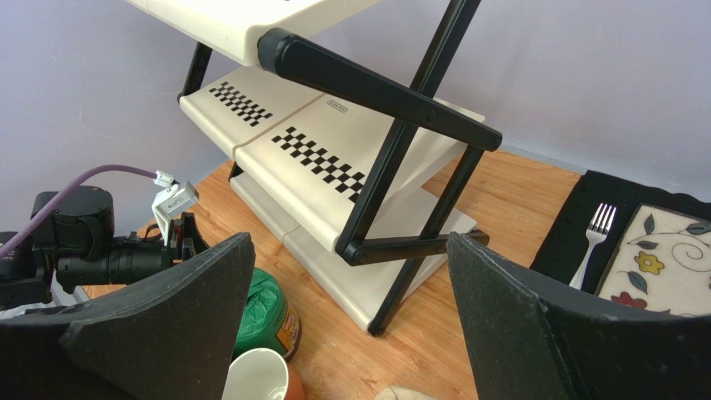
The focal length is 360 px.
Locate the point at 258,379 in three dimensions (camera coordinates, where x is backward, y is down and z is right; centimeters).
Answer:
(-43.5, 22.1, -11.3)

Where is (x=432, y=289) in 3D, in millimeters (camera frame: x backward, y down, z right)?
(-542, 138, 124)

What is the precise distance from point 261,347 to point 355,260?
0.661 ft

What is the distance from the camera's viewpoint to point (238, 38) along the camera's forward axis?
0.220 m

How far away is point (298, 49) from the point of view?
0.202 metres

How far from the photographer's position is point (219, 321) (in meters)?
0.112

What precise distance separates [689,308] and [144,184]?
3.083ft

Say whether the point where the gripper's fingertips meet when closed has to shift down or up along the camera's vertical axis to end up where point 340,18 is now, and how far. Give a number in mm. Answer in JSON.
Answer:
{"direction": "up", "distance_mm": 142}

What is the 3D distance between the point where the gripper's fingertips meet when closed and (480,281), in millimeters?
58

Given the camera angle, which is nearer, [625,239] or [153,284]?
[153,284]

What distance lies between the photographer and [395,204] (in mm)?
388

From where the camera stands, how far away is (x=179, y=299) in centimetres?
8.8

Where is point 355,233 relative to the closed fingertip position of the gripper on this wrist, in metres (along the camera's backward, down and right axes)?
(-0.196, 0.016, 0.005)

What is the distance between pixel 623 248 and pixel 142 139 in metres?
0.889

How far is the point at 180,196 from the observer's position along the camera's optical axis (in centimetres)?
42.3

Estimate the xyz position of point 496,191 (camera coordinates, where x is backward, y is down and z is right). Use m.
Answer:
(-0.645, -0.012, 0.264)

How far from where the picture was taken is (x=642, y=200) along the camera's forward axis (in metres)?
0.557

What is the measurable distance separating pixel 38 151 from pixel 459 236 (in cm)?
80.5

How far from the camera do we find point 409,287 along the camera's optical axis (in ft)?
1.734

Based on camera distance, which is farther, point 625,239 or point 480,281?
point 625,239

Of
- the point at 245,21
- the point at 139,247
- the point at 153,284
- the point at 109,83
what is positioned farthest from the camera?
the point at 109,83

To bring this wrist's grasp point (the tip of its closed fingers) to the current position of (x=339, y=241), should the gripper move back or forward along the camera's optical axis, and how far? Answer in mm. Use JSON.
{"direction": "forward", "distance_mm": 202}

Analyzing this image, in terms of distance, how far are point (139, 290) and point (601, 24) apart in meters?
0.638

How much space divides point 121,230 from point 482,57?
81.6cm

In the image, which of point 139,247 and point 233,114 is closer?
point 139,247

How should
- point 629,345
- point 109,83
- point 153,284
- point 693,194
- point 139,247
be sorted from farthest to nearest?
1. point 109,83
2. point 693,194
3. point 139,247
4. point 153,284
5. point 629,345

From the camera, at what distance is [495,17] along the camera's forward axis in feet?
1.931
